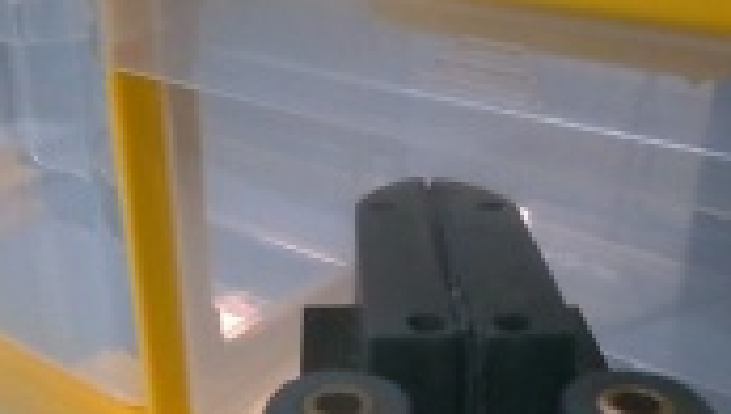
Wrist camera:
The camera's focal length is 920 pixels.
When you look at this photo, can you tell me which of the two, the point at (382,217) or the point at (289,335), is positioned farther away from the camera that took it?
the point at (289,335)
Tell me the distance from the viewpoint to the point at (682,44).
about 81 mm
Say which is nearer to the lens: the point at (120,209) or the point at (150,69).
the point at (150,69)
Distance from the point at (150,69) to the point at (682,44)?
about 68 mm
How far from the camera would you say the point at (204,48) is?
about 115 mm
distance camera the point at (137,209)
about 132 mm
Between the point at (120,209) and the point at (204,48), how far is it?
about 40 mm
